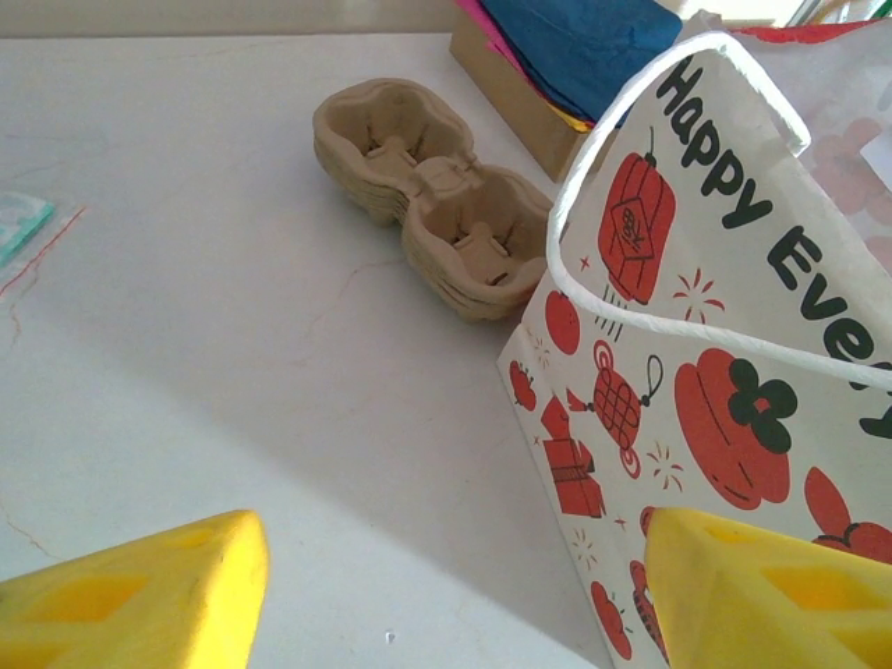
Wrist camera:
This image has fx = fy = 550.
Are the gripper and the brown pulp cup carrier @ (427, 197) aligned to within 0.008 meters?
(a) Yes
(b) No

b

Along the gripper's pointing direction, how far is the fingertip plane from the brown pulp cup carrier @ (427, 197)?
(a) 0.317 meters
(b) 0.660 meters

a

